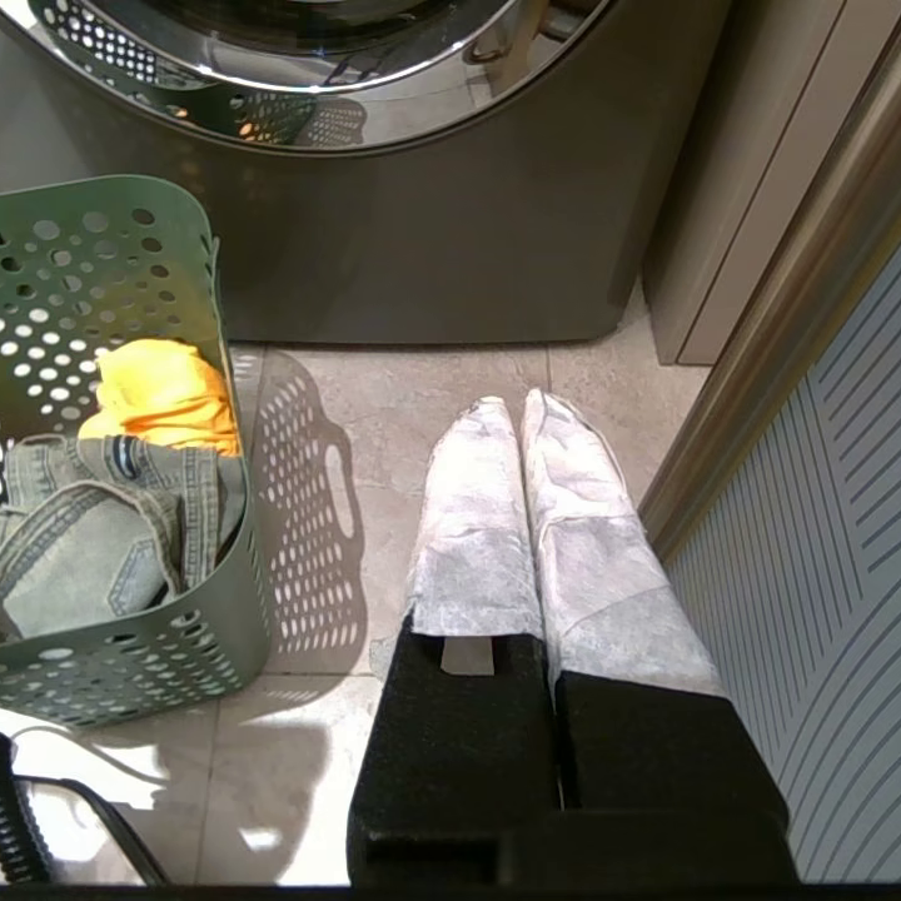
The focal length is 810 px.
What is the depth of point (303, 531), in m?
0.833
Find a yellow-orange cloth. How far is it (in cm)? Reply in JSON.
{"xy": [160, 392], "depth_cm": 75.3}
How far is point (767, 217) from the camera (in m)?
0.749
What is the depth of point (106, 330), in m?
0.768
